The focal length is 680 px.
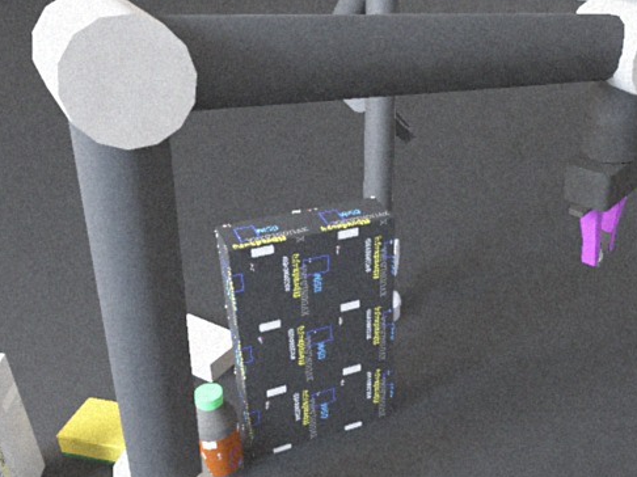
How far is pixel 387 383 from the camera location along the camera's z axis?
876mm

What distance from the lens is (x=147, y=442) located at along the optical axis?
57.3 cm

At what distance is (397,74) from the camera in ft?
1.720

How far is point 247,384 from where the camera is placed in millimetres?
797

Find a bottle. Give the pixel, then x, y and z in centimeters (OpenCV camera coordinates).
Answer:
(219, 434), at (-11.1, 22.3, 78.5)

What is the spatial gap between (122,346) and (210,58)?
22.5 cm

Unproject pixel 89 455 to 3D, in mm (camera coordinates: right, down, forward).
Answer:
(-279, 267, 866)

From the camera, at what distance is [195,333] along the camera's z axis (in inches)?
40.83

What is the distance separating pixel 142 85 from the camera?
432mm

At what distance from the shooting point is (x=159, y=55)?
429mm

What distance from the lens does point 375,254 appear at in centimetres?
77.6

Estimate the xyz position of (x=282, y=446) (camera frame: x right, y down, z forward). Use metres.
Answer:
(-0.045, 0.262, 0.862)

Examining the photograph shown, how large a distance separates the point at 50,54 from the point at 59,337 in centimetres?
76.7
